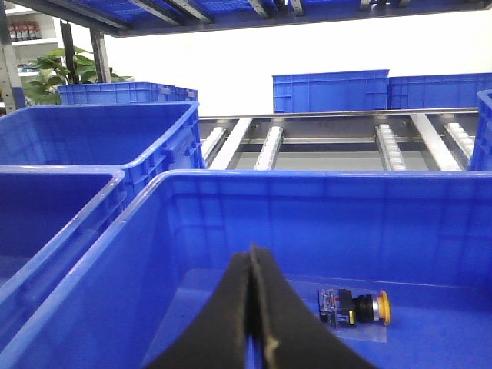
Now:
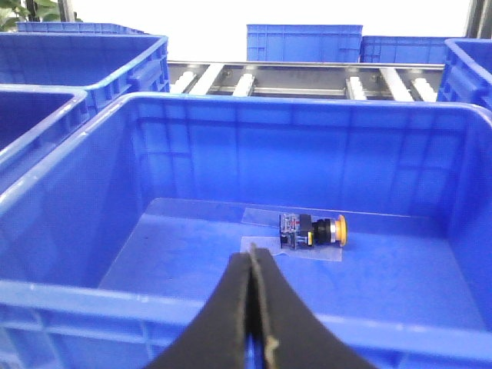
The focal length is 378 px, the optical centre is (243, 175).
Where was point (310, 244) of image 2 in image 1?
[352, 324]
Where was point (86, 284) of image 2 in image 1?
out of view
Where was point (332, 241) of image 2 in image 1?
[375, 319]
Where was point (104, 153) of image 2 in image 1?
[141, 236]
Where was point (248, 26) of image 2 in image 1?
[274, 77]
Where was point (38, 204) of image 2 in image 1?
[80, 304]
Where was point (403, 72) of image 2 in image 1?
[435, 117]
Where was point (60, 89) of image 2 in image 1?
[99, 169]
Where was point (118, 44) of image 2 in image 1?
[151, 112]
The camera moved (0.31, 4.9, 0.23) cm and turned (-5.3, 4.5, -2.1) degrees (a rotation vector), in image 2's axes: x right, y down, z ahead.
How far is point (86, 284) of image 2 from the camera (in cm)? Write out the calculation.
Match in image 1: out of view, so can't triangulate
Estimated depth ≈ 39.7 cm
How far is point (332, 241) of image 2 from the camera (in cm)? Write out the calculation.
Match in image 1: (375, 319)
Lens distortion: small
With the camera's turn undone = (375, 319) rotated by (5.3, -4.5, 2.1) degrees = (335, 281)
Parallax in y = 281 - 241 = 40 px
Pixels from centre = 281 - 175 = 106 px
Depth = (focal length · move down - pixels from centre · move ahead) / parallax = (378 · 4.9 - 106 · 0.23) / 40 = (1852.2 - 24.38) / 40 = 1827.82 / 40 = 45.7 cm
